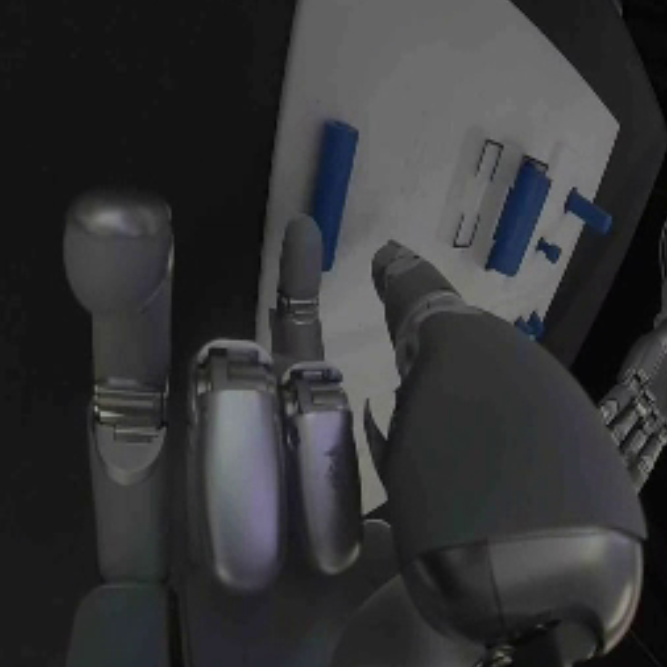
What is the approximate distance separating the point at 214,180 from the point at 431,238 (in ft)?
0.421

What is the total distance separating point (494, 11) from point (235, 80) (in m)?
0.142

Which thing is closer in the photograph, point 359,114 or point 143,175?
point 143,175

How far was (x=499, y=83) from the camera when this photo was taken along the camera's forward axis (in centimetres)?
17.2

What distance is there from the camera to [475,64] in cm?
15.8

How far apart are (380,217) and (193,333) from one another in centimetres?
9.9

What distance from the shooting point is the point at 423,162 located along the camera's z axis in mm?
170

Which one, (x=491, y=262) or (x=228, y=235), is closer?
(x=228, y=235)

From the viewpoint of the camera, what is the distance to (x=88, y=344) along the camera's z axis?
123 millimetres

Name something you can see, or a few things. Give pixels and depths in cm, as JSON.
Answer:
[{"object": "board", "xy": [423, 9], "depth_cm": 12.9}, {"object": "rod", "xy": [338, 177], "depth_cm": 13.2}]

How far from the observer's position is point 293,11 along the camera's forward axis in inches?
4.21

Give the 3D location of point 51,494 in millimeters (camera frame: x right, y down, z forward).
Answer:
(-139, 64, 139)

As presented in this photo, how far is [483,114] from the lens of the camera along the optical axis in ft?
0.578

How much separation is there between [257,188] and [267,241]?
1.9cm

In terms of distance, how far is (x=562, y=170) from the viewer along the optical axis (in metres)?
0.247

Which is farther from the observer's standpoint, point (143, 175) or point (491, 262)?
point (491, 262)

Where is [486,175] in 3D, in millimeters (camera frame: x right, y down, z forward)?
(89, -74, 188)

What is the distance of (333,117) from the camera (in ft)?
0.438
